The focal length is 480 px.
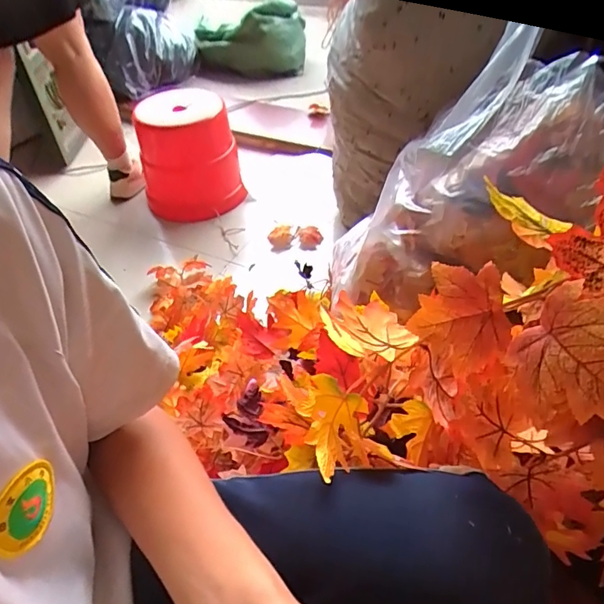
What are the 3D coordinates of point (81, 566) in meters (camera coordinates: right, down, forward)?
(-0.153, 0.183, 0.333)

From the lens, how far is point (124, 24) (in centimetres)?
219.2

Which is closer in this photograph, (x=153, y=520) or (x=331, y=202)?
(x=153, y=520)

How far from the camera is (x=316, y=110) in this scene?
7.064 feet

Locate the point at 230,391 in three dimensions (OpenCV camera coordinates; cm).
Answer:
(-12.2, 15.3, 82.0)

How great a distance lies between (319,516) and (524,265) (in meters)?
0.472

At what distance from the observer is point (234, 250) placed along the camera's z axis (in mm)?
1457

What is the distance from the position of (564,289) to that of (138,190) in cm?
160.5

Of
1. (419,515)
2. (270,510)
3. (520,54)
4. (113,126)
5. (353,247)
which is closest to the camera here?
(419,515)

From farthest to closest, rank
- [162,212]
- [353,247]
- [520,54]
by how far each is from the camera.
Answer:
[162,212] > [353,247] > [520,54]

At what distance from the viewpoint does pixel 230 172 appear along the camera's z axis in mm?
1603

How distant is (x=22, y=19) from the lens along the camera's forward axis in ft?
4.042

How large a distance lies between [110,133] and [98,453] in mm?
1357

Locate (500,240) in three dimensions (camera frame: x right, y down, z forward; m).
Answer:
(0.280, -0.087, 0.679)

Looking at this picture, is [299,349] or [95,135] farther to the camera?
[95,135]

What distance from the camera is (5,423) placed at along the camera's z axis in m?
0.244

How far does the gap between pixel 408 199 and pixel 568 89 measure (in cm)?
26.0

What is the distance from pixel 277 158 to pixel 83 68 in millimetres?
781

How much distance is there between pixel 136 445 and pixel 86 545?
0.238 feet

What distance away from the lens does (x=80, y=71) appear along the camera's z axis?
4.449 feet

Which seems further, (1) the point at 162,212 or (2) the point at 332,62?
(1) the point at 162,212

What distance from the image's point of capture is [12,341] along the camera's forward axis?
0.240 metres

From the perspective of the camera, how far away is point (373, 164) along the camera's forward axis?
4.062 feet
